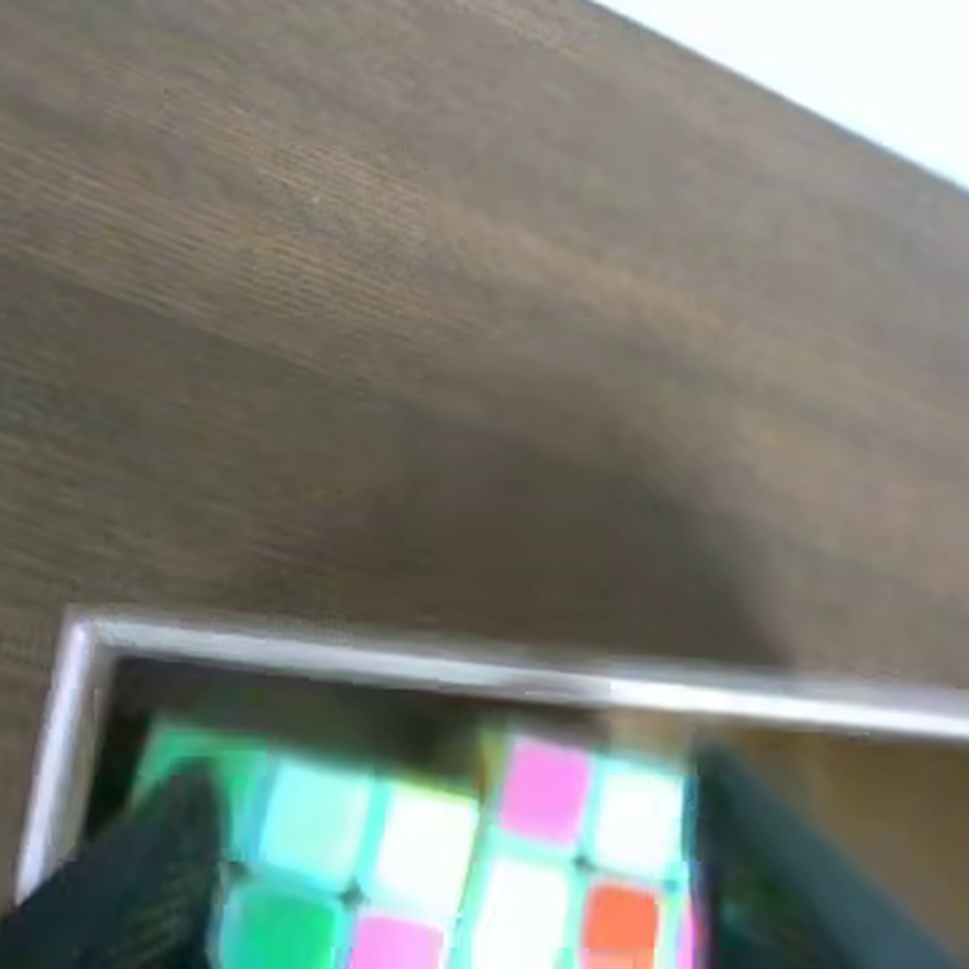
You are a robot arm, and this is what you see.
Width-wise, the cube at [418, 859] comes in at 0.6 inches.
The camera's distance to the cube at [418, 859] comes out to 5.7 inches.
